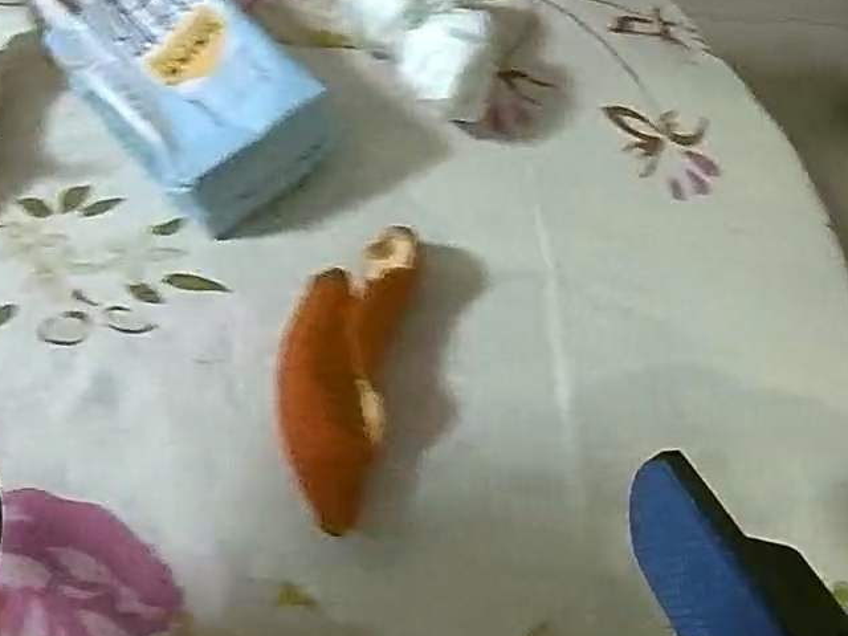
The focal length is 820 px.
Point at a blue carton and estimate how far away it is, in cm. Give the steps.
Pixel: (191, 85)
Endpoints: (107, 125), (238, 9)
Apparent size = sqrt((238 - 107)**2 + (125 - 9)**2) = 175 px
True size ~ 5.5 cm
Distance = focal length * true size / apparent size = 820 * 5.5 / 175 = 25.8 cm
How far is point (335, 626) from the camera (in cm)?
18.9
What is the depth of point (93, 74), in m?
0.255
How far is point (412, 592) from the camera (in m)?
0.194
